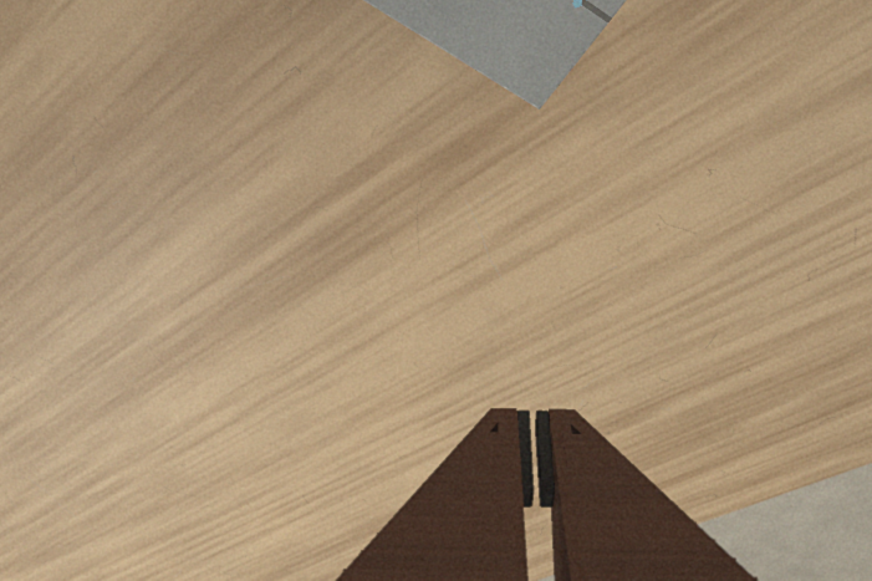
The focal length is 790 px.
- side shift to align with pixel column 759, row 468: 0.13 m to the right
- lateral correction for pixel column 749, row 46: right
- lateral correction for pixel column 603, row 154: right
